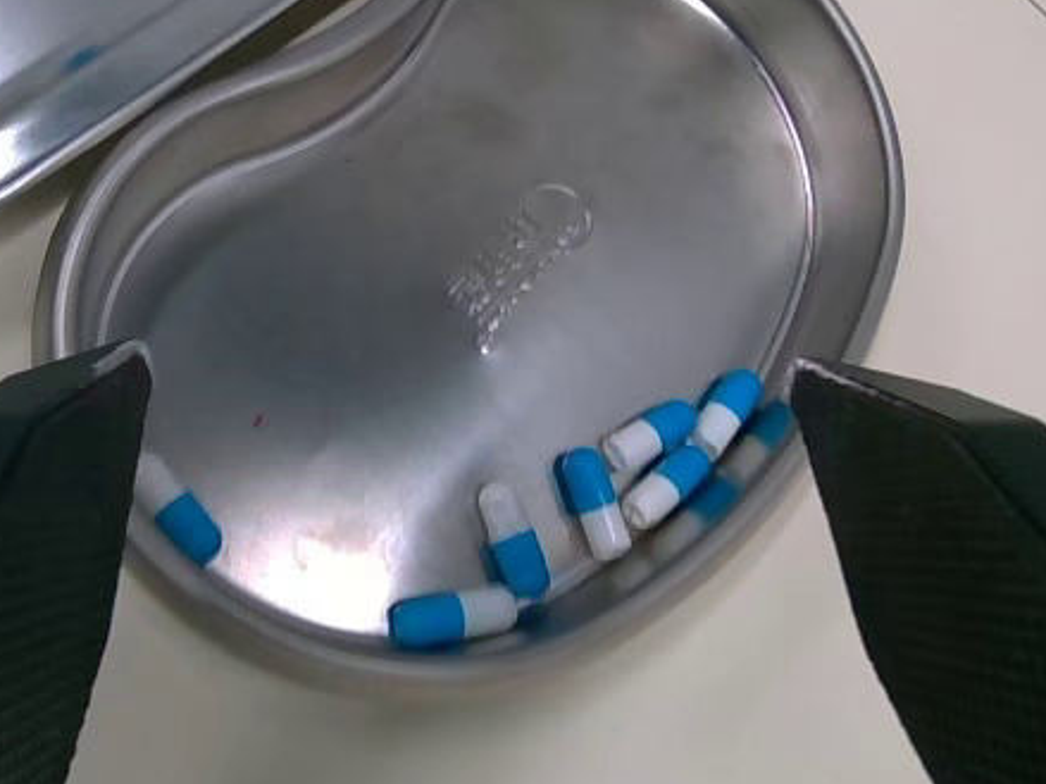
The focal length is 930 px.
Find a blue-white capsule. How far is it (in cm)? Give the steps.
Pixel: (658, 430)
Edges: (609, 461), (695, 409)
Size in pixels = sqrt((695 - 609)^2 + (461 - 409)^2) = 100 px
Real size: about 2.0 cm
Depth = focal length * real size / size in pixels = 930 * 2.0 / 100 = 18.6 cm
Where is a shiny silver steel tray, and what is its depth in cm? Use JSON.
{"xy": [601, 120], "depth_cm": 20.0}
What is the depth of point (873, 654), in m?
0.086
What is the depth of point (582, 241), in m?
0.192
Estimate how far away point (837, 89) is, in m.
0.195
